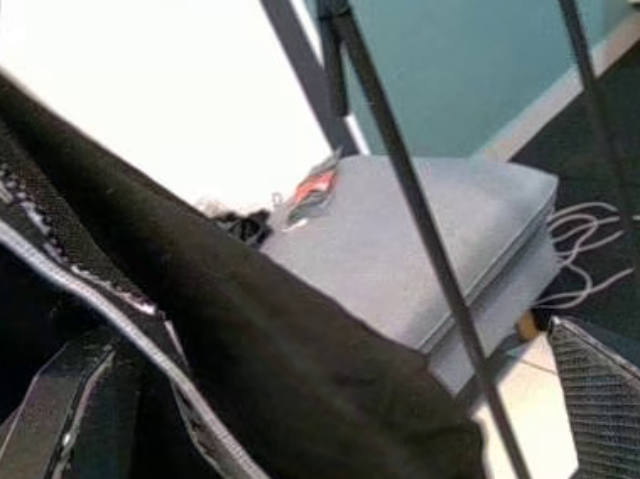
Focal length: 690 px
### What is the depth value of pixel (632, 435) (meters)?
0.087m.

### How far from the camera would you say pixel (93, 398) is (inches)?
3.2in.

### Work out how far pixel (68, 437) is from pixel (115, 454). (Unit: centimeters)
1.3cm.

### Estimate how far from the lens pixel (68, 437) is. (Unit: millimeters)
76mm.

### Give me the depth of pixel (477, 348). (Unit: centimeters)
70.3cm.

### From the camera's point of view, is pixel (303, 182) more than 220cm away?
No.

